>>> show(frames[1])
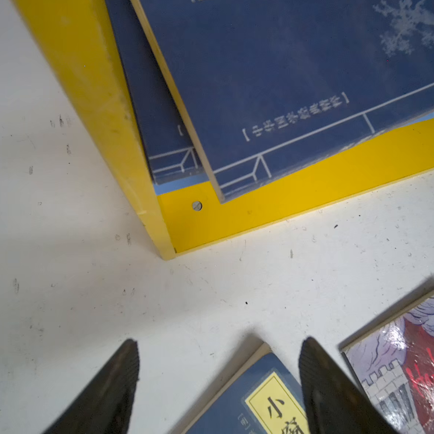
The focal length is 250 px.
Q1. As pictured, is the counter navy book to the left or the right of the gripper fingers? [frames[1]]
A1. right

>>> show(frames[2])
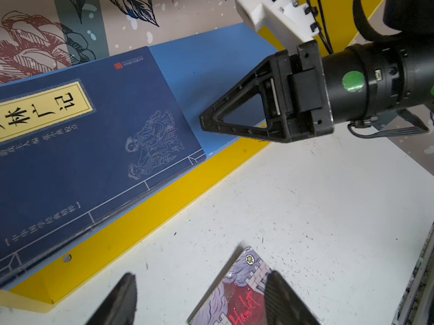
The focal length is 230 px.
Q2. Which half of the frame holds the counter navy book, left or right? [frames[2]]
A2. left

